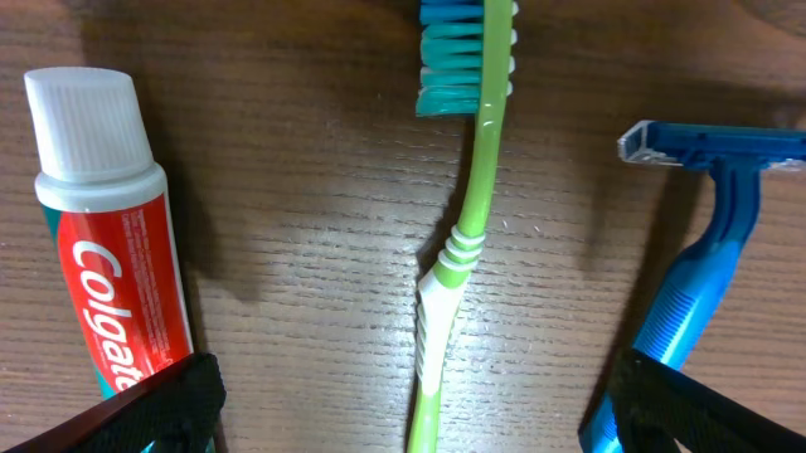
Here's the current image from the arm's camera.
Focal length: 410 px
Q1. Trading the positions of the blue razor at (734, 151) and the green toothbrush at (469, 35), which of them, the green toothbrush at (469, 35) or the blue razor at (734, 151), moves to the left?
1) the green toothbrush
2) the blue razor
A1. 2) the blue razor

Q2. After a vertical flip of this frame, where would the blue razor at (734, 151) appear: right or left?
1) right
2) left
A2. 1) right

